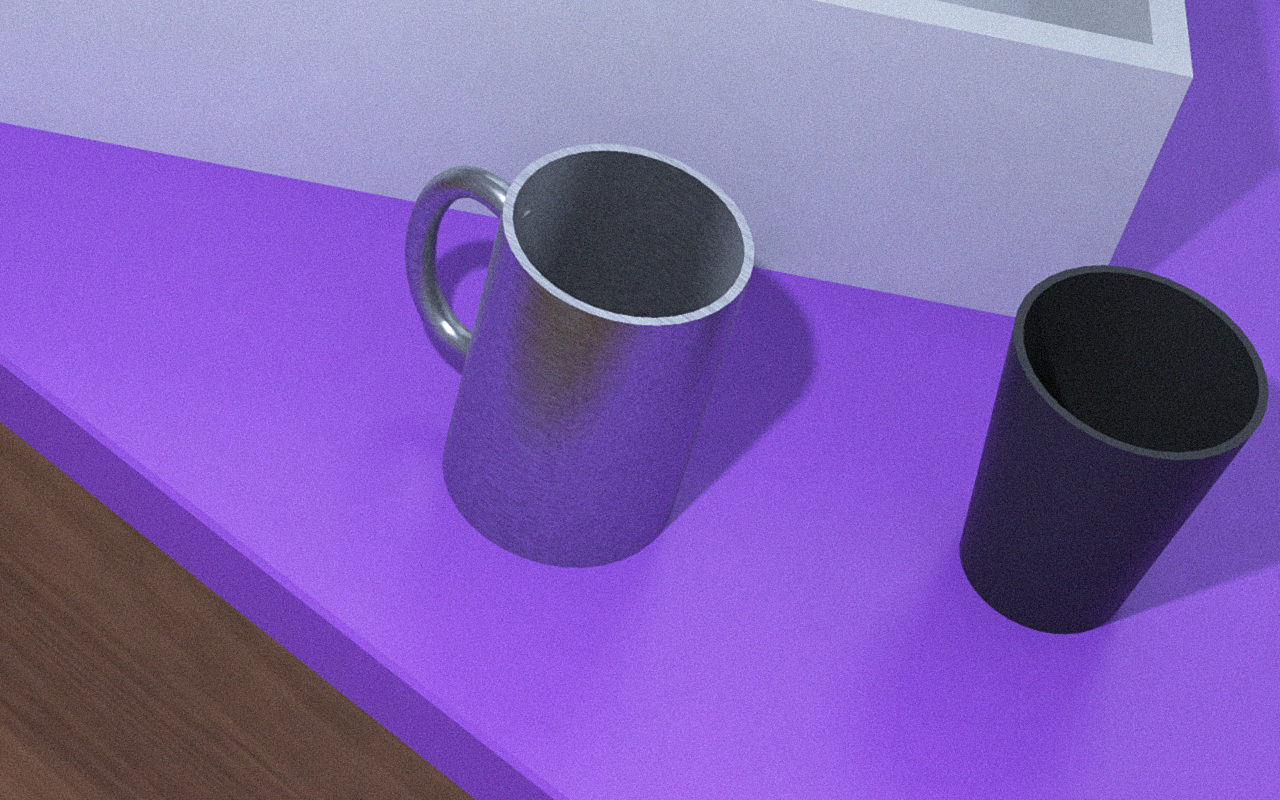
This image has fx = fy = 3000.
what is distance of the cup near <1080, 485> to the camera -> 90.5 centimeters
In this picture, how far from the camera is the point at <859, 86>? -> 99.2 centimeters
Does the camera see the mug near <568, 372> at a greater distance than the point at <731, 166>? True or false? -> False
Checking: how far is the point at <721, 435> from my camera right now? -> 99.5 centimeters
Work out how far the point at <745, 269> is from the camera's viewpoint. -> 88.8 centimeters
